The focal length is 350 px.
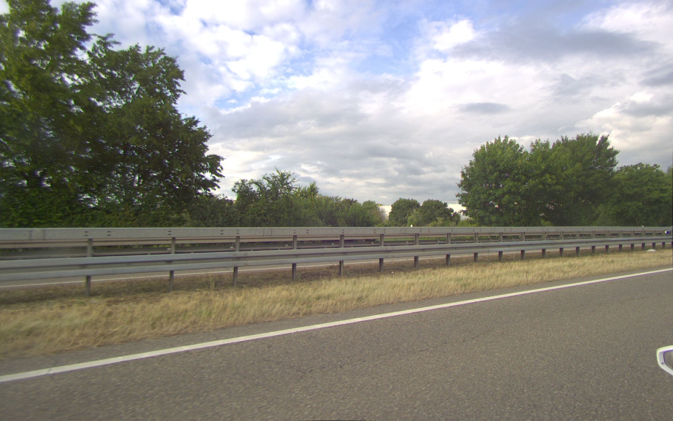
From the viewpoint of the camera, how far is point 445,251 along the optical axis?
10.9 m

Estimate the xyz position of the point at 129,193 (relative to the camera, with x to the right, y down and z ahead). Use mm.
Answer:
(-10306, -947, 17004)

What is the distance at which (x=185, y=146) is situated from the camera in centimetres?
1676

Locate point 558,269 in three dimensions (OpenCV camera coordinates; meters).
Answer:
(5.81, 1.43, 9.14)

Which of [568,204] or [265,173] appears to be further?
[568,204]

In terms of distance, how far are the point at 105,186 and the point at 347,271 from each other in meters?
13.8

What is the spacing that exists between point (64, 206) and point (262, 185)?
949 cm

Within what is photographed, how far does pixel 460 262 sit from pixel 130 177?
15.9 m

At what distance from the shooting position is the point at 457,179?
35.8 metres

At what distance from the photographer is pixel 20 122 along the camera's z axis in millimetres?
13702

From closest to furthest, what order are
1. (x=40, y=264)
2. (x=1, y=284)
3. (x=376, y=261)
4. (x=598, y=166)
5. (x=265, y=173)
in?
(x=40, y=264), (x=1, y=284), (x=376, y=261), (x=265, y=173), (x=598, y=166)

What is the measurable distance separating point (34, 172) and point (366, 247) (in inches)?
629

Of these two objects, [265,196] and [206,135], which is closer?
[206,135]

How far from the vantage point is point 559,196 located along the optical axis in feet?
110

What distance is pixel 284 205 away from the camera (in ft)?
70.9

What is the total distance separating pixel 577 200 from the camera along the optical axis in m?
38.4

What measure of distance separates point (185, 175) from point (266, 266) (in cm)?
1112

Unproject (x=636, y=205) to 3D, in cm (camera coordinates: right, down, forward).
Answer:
(4292, -113, 4987)

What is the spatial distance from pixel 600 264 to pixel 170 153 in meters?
18.4

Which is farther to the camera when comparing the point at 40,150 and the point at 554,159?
the point at 554,159

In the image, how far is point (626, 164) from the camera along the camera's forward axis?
49725 millimetres

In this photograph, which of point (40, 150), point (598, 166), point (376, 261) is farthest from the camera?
point (598, 166)

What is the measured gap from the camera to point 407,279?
23.4ft
